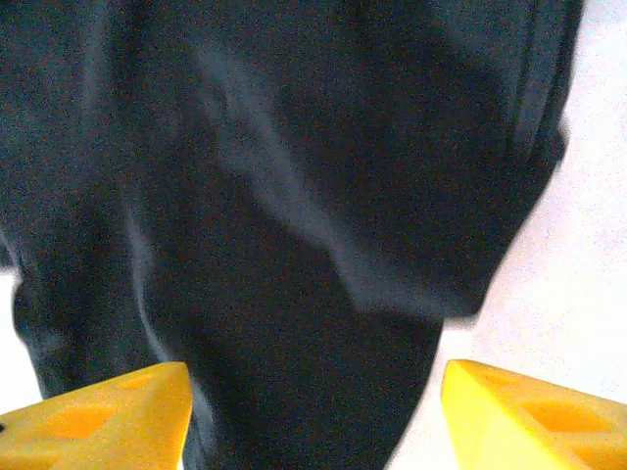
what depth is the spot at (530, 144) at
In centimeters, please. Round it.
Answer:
13 centimeters
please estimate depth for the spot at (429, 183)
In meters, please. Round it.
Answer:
0.14 meters
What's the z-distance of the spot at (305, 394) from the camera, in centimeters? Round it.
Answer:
16 centimeters
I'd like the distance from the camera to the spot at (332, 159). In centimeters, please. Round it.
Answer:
14 centimeters
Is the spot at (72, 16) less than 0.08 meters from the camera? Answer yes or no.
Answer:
no
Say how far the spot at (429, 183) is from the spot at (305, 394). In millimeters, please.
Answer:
100 millimeters
